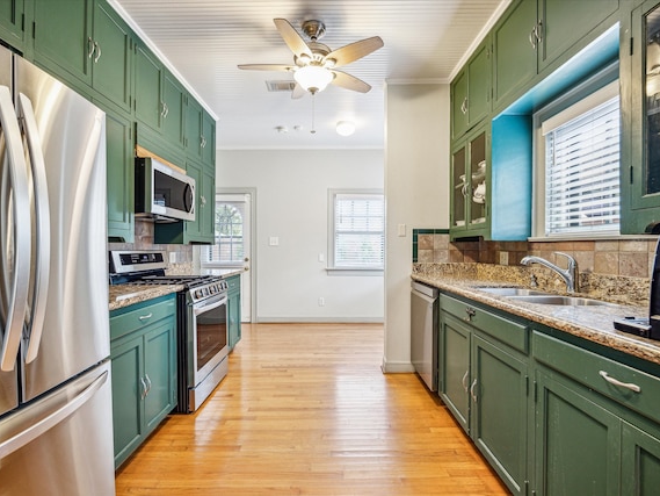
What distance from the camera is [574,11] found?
1.54 meters

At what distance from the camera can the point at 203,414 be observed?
236 centimetres

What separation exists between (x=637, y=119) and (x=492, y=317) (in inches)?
37.4

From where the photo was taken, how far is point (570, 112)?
6.78 ft

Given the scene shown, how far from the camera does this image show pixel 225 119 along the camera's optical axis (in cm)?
408

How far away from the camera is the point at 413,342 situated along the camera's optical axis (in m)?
3.05

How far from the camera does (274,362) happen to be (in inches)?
134

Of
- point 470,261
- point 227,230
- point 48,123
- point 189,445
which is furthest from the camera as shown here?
point 227,230

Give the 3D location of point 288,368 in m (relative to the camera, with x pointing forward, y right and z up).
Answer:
(3.24, -0.40, -1.14)

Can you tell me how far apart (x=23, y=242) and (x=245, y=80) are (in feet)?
8.89

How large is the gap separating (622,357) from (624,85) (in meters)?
0.97

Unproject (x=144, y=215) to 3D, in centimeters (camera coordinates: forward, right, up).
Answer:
(261, -142, 25)

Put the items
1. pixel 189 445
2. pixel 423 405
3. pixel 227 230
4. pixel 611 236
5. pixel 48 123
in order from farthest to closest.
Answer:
1. pixel 227 230
2. pixel 423 405
3. pixel 189 445
4. pixel 611 236
5. pixel 48 123

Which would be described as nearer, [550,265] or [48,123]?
[48,123]

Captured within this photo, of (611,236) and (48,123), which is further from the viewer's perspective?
(611,236)

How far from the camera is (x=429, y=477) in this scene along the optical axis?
67.9 inches

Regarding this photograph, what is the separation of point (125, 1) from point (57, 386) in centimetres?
225

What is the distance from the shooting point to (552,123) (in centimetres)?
224

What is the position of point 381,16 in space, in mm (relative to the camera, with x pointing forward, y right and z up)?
(2220, 330, 1496)

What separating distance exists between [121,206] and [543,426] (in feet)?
8.28

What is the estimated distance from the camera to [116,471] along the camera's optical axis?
175 centimetres

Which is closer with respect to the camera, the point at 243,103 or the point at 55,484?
the point at 55,484

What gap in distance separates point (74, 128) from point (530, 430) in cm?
199
